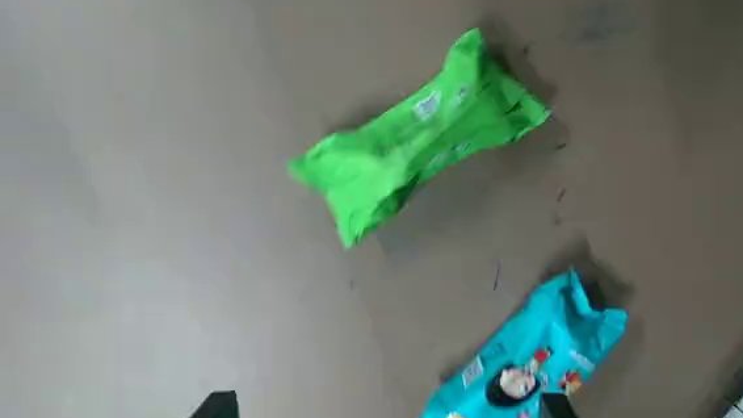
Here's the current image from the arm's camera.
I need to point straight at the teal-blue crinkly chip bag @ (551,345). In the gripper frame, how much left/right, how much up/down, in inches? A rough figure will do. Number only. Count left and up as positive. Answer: (-3, -1)
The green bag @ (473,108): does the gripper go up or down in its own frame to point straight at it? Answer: up
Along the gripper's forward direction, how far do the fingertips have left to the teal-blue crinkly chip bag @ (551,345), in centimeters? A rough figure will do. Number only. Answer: 12
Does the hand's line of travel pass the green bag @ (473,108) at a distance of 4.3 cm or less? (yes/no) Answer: No.
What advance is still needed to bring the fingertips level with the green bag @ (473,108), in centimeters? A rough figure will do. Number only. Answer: 10
